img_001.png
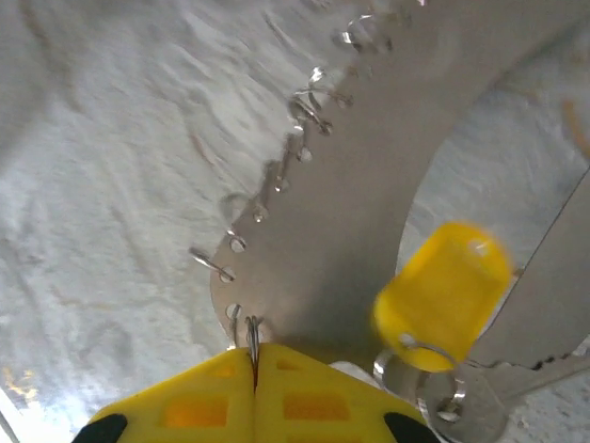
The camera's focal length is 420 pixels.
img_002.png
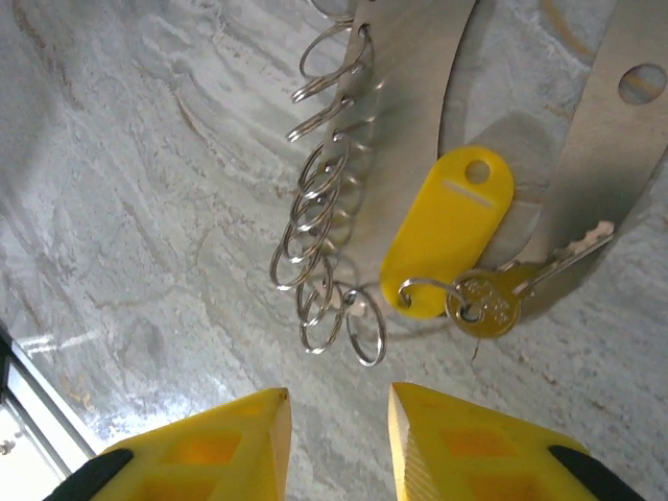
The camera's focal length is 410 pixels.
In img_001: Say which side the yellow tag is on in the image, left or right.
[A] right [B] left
[A] right
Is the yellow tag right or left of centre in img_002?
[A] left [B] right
[B] right
